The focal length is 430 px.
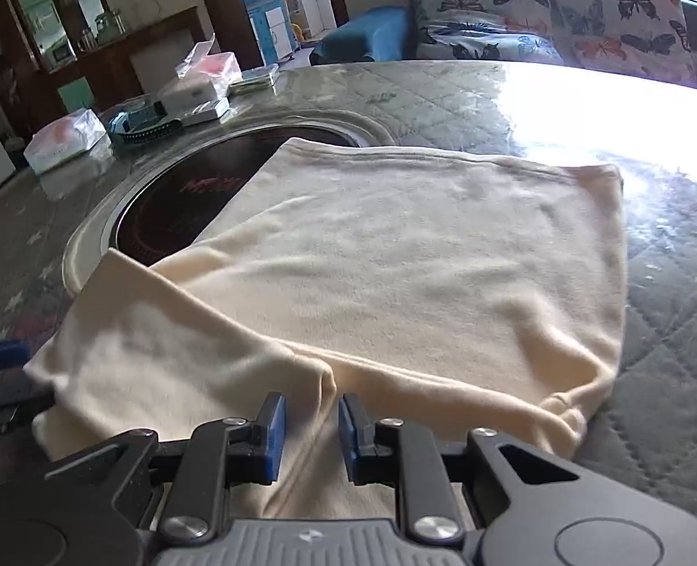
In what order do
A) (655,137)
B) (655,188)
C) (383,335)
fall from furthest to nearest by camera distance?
(655,137) → (655,188) → (383,335)

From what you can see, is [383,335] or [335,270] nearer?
[383,335]

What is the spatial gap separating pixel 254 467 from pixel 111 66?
2.483 m

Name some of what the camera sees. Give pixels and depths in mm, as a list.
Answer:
- cream folded fleece garment (402, 258): 233 mm

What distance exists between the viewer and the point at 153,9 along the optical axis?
212.1 cm

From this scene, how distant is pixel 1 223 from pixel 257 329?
540 millimetres

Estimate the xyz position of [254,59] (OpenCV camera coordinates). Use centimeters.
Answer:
(-58.1, -146.1, 243.0)

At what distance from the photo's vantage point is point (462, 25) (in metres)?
1.473

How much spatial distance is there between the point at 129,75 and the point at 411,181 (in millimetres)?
2472

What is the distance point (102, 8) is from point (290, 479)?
352.5 centimetres

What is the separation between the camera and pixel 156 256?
0.303 meters

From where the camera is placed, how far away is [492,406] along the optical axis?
0.424 feet

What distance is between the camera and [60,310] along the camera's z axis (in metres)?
0.274

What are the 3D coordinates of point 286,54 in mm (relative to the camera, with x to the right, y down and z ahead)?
(-496, -1993, 3280)

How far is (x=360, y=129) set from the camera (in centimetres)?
38.6

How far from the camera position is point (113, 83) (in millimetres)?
2012

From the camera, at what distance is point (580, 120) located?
33.9 centimetres

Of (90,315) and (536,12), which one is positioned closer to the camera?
(90,315)
